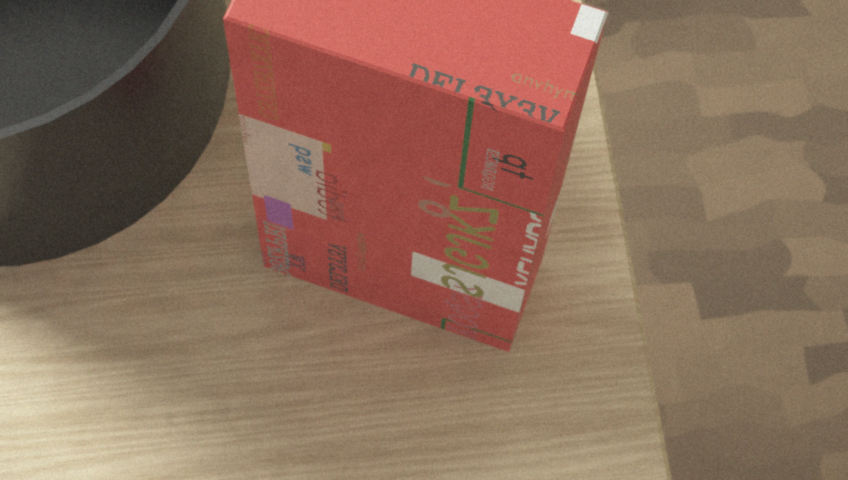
Prompt: How far off is the box @ (412, 146) from whoever took this picture, in cm? Return JSON.
Response: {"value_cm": 41.0}

Prompt: Camera distance of the surface at (337, 270), in cm? Return JSON.
Response: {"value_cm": 51.1}

Prompt: What's the depth of the surface at (37, 60) in this frame, in cm? Return JSON.
Response: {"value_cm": 56.0}

Prompt: How far is the surface at (99, 213) from where the picture was taken, in cm? Return JSON.
Response: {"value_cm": 51.6}

Prompt: Depth estimate for the surface at (441, 218), please. Answer in cm. Return JSON.
Response: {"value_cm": 44.5}

Prompt: Going by depth from the camera, is the surface at (555, 216) the nearer one relative to the surface at (769, 329)? Return JSON.
Response: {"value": true}

Prompt: Camera distance of the surface at (367, 225), in cm? Return JSON.
Response: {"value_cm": 46.8}

Prompt: Estimate, in the real 3D scene, the distance from the box @ (412, 146) to the surface at (367, 225). Answer in cm. Return JSON.
Response: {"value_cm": 6.4}

